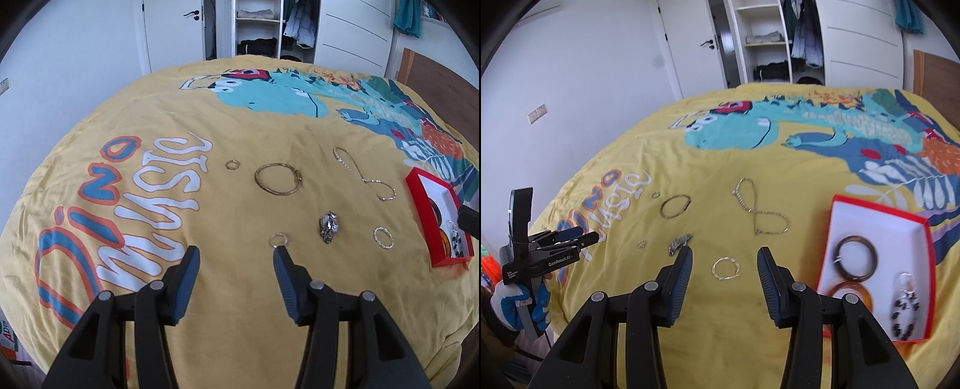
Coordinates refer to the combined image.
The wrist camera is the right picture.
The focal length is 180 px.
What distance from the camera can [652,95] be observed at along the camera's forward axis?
1802 mm

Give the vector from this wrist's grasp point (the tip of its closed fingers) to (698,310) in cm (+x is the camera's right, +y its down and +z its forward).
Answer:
(-3.6, 10.3, 8.3)

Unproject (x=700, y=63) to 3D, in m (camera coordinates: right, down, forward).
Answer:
(-0.265, -1.513, 1.560)

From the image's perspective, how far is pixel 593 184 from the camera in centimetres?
52.0

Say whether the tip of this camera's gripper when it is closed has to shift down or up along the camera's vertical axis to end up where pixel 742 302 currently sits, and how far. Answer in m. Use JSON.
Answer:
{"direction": "down", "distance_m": 0.089}

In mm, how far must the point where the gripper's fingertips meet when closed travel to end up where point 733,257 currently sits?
142

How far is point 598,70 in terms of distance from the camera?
41.45 inches

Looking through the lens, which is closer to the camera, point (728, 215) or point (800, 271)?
point (800, 271)

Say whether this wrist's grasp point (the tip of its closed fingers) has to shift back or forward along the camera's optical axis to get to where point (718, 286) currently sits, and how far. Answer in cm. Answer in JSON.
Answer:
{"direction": "forward", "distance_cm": 10.4}

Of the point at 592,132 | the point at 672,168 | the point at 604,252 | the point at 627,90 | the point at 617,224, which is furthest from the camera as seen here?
the point at 627,90

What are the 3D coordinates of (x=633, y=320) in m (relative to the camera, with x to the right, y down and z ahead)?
(-0.034, 0.043, 0.052)

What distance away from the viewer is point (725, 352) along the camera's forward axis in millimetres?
167

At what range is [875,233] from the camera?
0.225m

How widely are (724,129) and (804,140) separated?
0.268 m

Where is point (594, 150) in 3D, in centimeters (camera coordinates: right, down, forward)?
(-116.8, -48.0, 129.6)

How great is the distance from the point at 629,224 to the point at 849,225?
41.7 centimetres

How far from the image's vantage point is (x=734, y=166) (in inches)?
16.42

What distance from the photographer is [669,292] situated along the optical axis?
0.239 ft

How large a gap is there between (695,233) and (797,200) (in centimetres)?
18.9

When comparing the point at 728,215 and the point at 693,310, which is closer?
the point at 693,310

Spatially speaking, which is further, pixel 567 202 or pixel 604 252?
pixel 567 202

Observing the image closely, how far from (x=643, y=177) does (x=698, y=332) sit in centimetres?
40.7

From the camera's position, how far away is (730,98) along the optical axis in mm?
884

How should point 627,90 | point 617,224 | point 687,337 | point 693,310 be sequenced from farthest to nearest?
point 627,90
point 617,224
point 693,310
point 687,337

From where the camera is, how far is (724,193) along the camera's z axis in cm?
36.2

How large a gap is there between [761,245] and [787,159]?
22.6 centimetres

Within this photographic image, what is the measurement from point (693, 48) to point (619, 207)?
1.988 m
